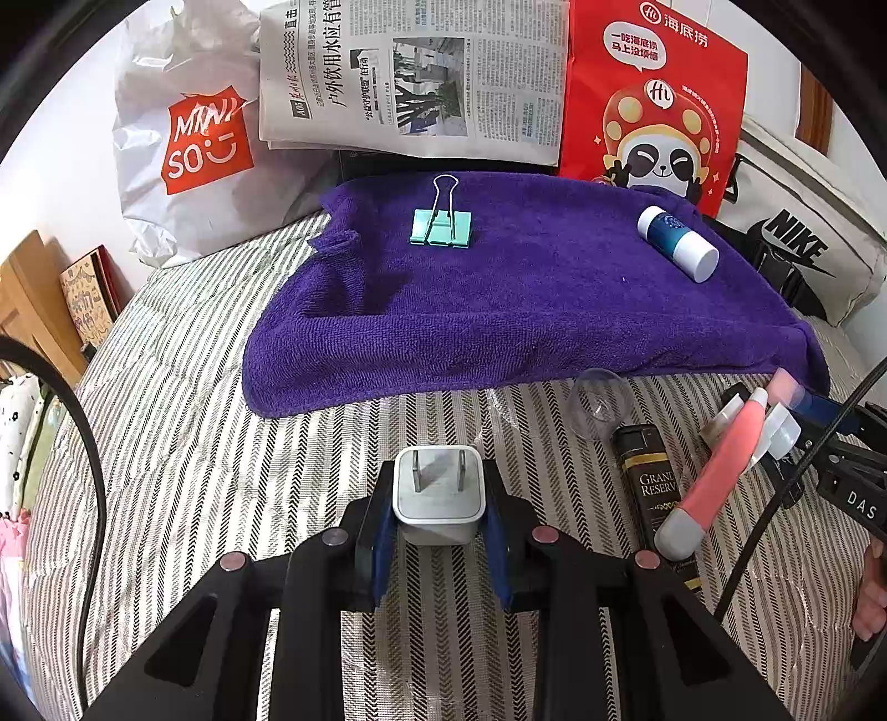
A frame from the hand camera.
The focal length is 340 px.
### Can you work out the 3D position of the black lighter relative to the camera? Please use x right, y up, z forward and give the numbers in inches.
[3.4, -1.5, 4.3]

### Give me the signed offset of the white plug charger from the camera along each of the axes x right, y up, z forward, in inches.
[0.0, -1.3, 3.7]

